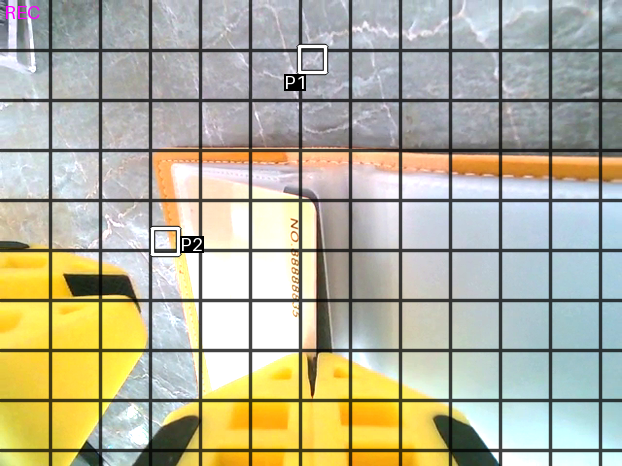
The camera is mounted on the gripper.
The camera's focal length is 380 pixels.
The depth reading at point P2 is fifteen centimetres.
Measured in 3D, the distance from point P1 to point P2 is ten centimetres.
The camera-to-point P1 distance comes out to nine centimetres.
